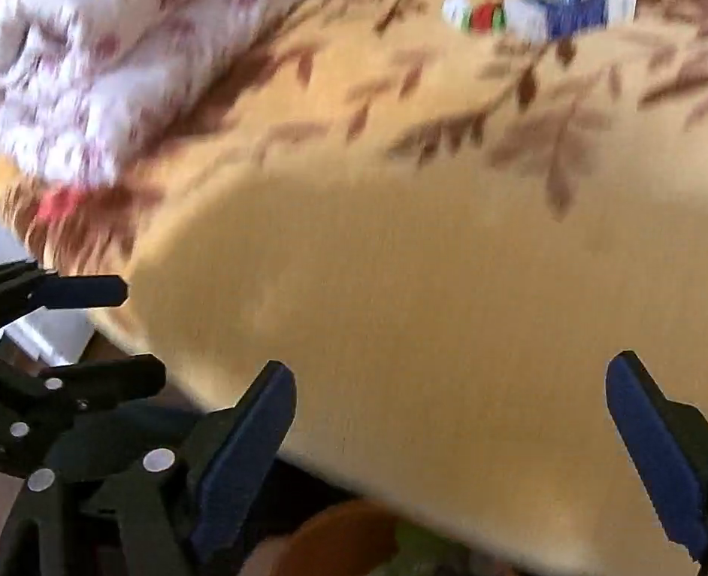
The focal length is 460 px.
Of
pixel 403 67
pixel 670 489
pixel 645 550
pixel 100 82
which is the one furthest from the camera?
pixel 100 82

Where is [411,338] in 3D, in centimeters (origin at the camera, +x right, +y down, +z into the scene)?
(2.5, 2.2, 20.3)

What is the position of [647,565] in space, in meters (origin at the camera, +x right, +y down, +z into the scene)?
(0.098, 0.106, 0.120)

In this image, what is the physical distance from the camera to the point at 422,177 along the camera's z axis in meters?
0.272

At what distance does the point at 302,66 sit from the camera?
1.485 feet

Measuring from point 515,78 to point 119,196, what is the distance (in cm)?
37.1

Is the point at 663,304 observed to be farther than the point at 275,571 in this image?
No

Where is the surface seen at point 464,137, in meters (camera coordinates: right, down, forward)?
(0.075, -0.105, 0.304)

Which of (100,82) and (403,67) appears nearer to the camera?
(403,67)

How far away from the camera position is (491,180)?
0.256 metres

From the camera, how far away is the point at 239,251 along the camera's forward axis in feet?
0.917

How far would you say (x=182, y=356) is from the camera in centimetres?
26.5

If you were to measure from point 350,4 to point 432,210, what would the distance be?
0.426m

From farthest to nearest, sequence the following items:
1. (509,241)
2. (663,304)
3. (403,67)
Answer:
1. (403,67)
2. (509,241)
3. (663,304)

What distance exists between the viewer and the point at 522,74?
0.317 metres

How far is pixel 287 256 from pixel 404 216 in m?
0.071

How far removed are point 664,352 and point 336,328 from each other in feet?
0.482

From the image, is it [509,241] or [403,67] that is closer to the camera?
[509,241]

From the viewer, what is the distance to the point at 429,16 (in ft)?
1.429

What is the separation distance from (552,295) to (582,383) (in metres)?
0.044

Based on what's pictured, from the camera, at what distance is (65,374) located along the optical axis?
0.146 m

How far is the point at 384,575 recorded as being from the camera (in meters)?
0.461

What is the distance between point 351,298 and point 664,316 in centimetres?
14.6
